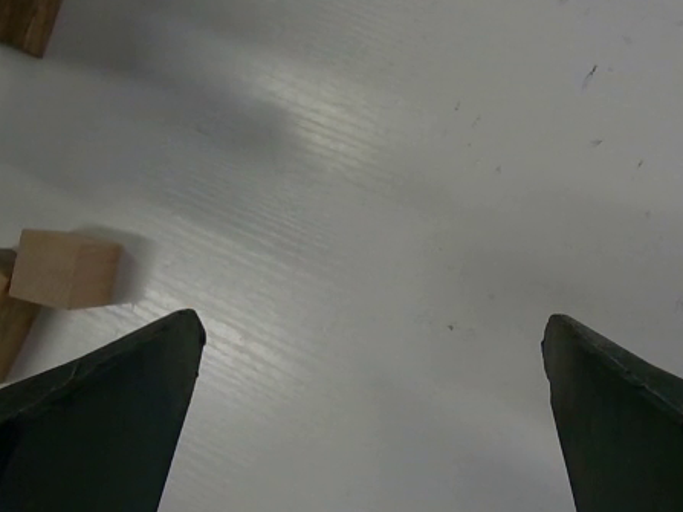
Tell me if the spot at (344, 333) is nearer to the camera than 25 inches.
yes
Tell me if the spot at (286, 480) is nearer to the camera than 20 inches.
yes
Tell me if the spot at (637, 488) is nearer to the camera than 6.6 inches.
yes
Tell me if the spot at (312, 12) is nearer to the camera than 8 inches.
no
Tell me if the spot at (508, 384) is nearer to the camera than 5 inches.
no
Tell me if the spot at (459, 384) is nearer to the camera than 20 inches.
yes
